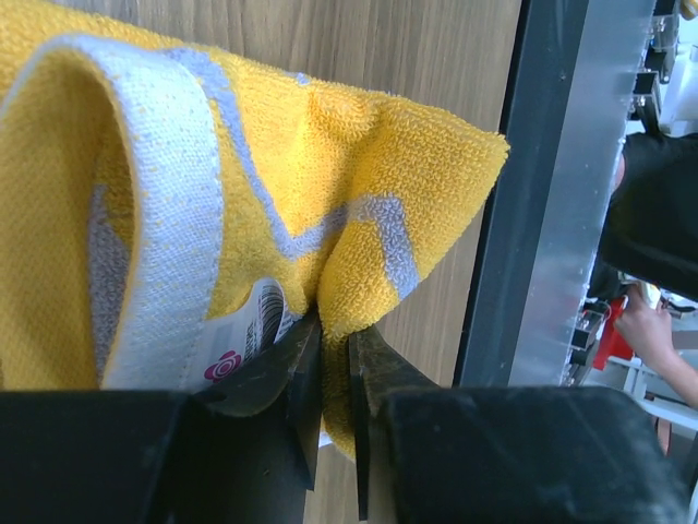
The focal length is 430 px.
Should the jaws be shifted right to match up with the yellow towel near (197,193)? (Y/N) N
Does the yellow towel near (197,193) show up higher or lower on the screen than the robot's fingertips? higher
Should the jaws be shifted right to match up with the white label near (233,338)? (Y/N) N
